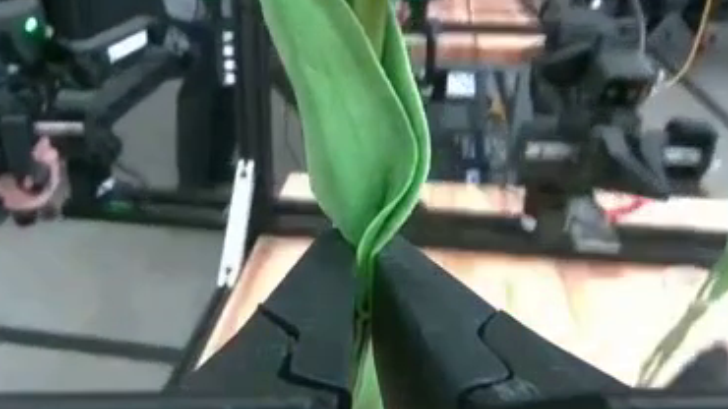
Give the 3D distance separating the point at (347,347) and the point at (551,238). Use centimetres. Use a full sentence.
A straight line from the point at (347,347) to the point at (551,238) would be 76.2 centimetres long.
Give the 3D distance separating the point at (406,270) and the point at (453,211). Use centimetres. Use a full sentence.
A straight line from the point at (406,270) to the point at (453,211) would be 78.5 centimetres long.
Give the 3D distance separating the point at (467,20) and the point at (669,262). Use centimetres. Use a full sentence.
A straight line from the point at (467,20) to the point at (669,262) would be 114.3 centimetres long.
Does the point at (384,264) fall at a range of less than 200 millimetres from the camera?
Yes
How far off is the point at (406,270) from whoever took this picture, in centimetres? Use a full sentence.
Along the camera's viewing axis, the point at (406,270) is 8.9 centimetres out.
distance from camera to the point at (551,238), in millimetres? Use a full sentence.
Looking through the camera, the point at (551,238) is about 797 millimetres away.
